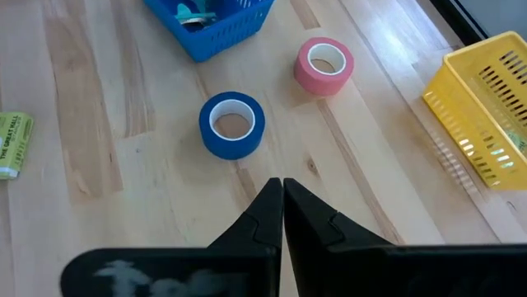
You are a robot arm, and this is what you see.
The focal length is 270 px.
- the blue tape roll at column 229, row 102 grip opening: 5.8 centimeters.
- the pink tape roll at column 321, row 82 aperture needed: 5.8 centimeters.
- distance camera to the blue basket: 26.0 centimeters.
